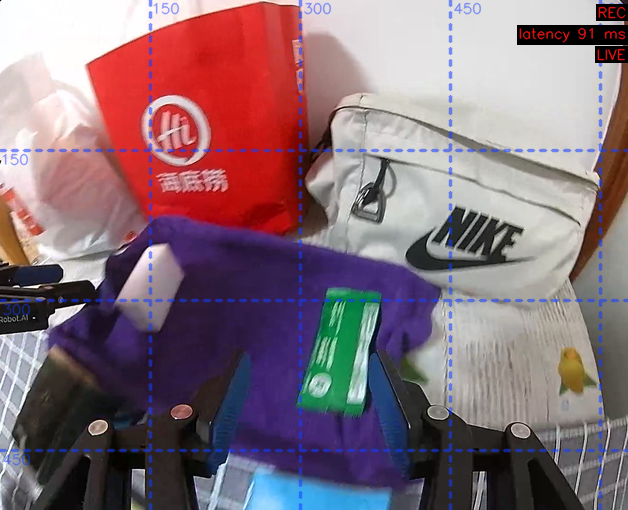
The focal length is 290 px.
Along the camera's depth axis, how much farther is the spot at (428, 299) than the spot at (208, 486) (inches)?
Approximately 4.2 inches.
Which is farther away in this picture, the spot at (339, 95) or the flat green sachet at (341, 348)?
My answer is the spot at (339, 95).
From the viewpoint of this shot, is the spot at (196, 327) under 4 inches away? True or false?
False
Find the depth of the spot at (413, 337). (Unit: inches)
9.0 inches.
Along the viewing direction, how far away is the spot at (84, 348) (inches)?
Close to 8.6 inches.
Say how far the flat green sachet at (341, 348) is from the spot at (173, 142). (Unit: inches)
It's about 10.8 inches.
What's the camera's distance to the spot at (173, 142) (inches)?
It's 10.9 inches away.
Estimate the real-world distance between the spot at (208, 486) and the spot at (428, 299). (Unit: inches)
The distance is about 10.6 inches.
